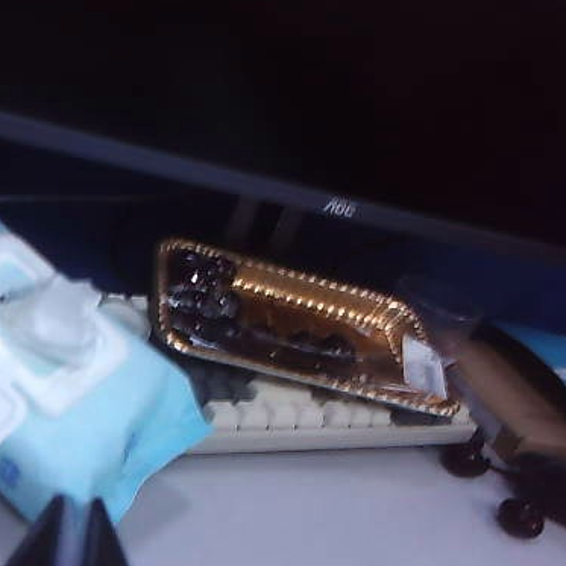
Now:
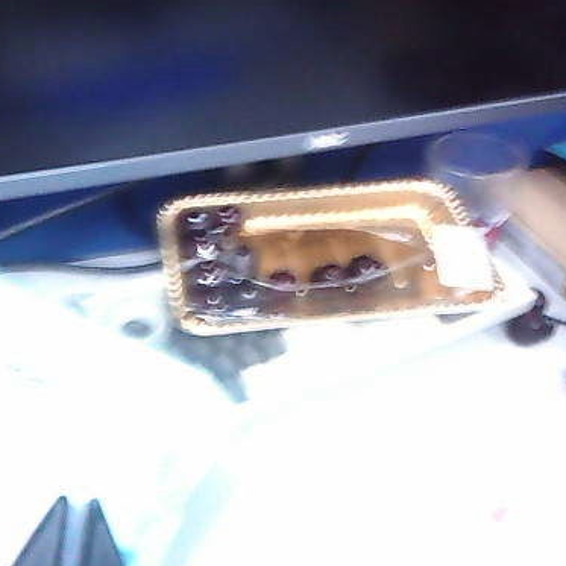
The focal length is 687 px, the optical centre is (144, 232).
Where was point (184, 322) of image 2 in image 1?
[167, 335]
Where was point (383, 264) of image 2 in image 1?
[351, 350]
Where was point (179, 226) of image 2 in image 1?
[172, 259]
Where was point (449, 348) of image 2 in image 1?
[390, 455]
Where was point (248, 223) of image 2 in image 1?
[235, 279]
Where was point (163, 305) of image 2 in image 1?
[145, 317]
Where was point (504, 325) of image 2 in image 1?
[440, 453]
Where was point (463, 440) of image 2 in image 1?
[397, 533]
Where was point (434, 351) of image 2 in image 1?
[376, 454]
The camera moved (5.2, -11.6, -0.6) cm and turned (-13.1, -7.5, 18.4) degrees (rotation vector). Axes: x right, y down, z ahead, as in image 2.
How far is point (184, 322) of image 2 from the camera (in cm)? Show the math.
Same point in image 1: (167, 335)
Lens distortion: small
Without the rotation = (167, 335) rotated by (13.1, 7.5, -18.4) degrees = (263, 153)
Shift in y = 153 - 322 = -169 px
Pixels from centre = 153 - 232 = -79 px
Depth = (focal length * move down - pixels from centre * move ahead) / shift = (687 * (-11.6) - (-79) * (-0.6)) / (-169) = (-7969.2 - 47.4) / (-169) = -8016.6 / (-169) = 47.4 cm
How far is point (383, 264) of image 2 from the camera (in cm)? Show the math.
Same point in image 1: (351, 350)
Lens distortion: small
Without the rotation = (351, 350) rotated by (13.1, 7.5, -18.4) degrees = (455, 106)
Shift in y = 106 - 264 = -158 px
Pixels from centre = 106 - 232 = -126 px
Depth = (focal length * move down - pixels from centre * move ahead) / shift = (687 * (-11.6) - (-126) * (-0.6)) / (-158) = (-7969.2 - 75.6) / (-158) = -8044.8 / (-158) = 50.9 cm
